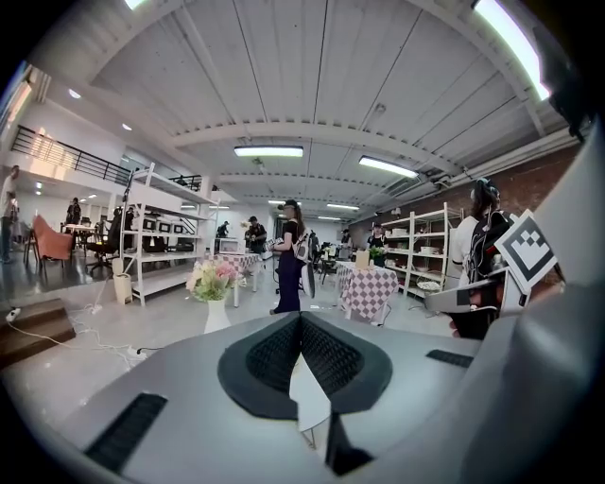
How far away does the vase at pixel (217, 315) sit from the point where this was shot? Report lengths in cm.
approximately 37.4 centimetres

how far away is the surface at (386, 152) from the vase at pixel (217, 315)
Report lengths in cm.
approximately 336.7 centimetres

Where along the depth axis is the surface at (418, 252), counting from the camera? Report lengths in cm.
approximately 261.7 centimetres

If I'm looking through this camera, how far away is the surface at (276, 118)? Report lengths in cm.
approximately 177.5 centimetres

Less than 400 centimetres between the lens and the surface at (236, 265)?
yes

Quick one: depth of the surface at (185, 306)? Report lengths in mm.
approximately 1626 millimetres

